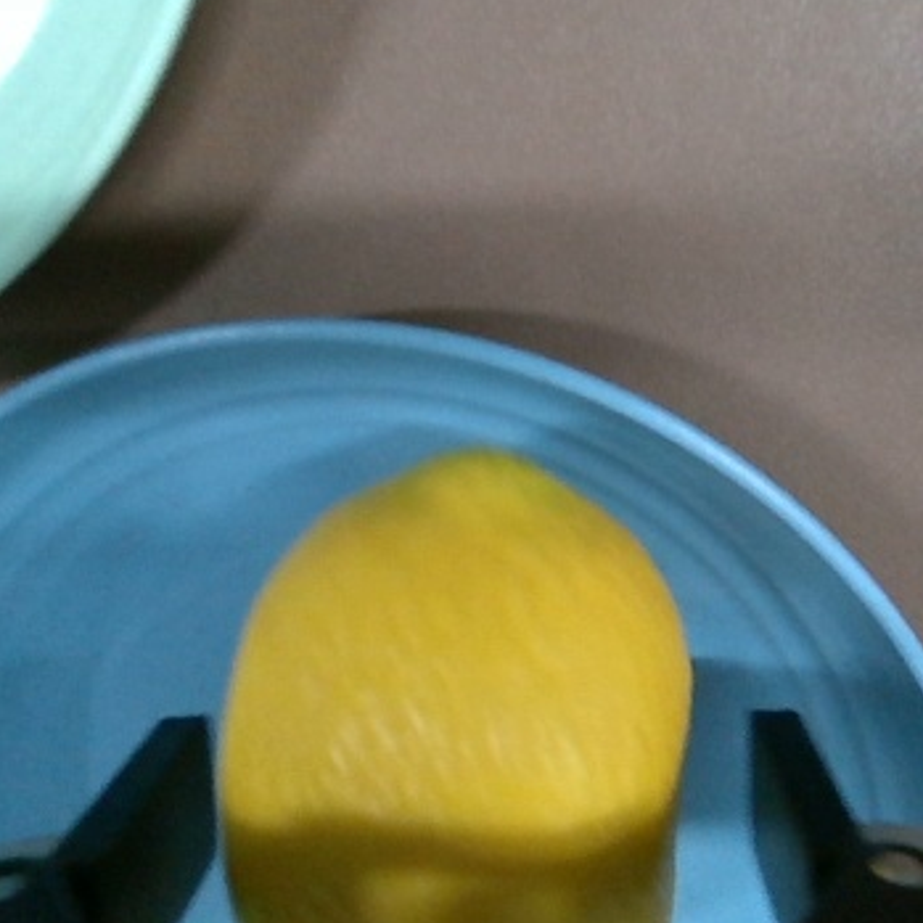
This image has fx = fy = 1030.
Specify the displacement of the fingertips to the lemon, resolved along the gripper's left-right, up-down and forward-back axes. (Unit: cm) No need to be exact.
0 cm to the left, 3 cm up and 4 cm back from the fingertips.
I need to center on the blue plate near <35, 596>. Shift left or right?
The blue plate near <35, 596>? left.
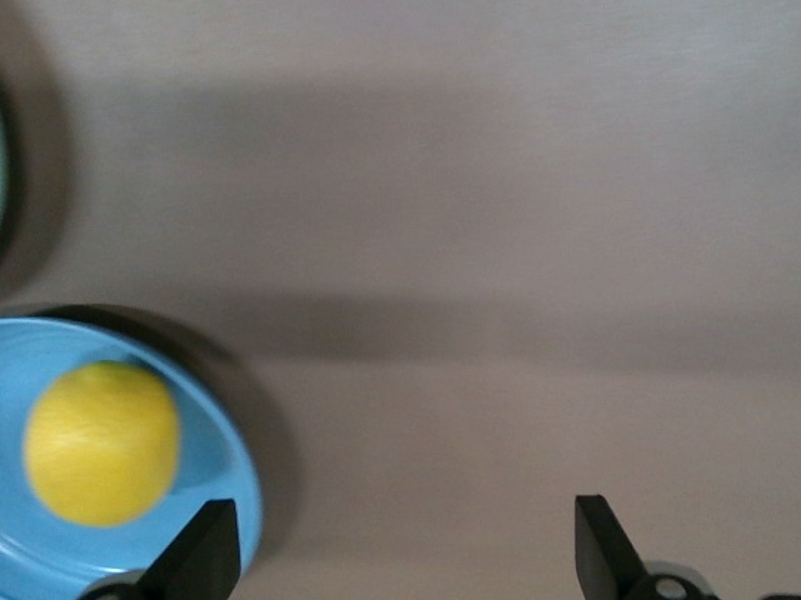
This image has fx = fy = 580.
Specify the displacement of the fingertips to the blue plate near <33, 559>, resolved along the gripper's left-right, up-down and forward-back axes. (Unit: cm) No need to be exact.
24 cm to the left, 12 cm down and 17 cm forward from the fingertips.
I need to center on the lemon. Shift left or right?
The lemon? left.
